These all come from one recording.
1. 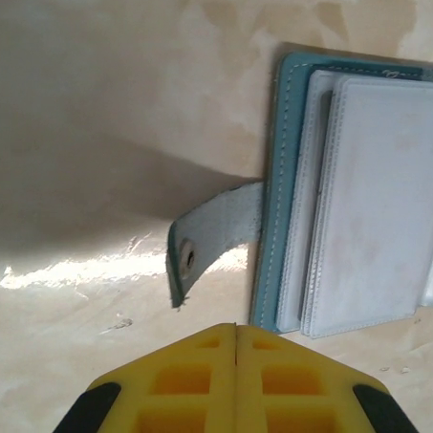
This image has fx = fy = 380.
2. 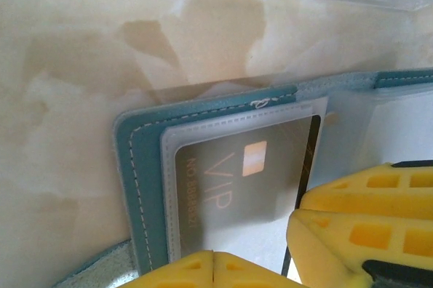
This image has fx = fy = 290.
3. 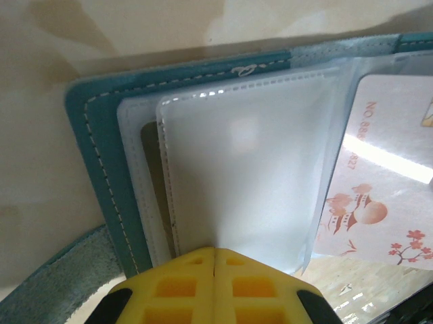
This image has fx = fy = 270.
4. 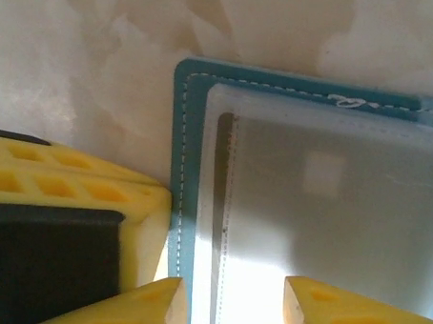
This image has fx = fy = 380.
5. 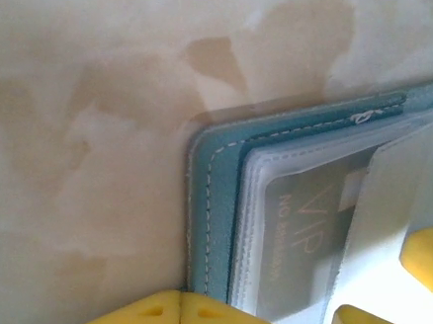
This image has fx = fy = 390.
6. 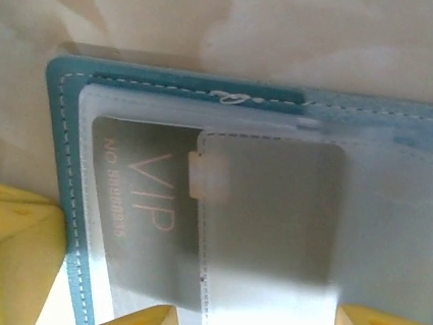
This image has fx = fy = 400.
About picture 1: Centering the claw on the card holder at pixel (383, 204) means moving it 0.052m right and 0.014m up.
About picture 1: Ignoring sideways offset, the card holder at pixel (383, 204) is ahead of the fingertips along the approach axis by 0.052m.
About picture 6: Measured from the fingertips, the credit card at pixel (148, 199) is 0.038m away.
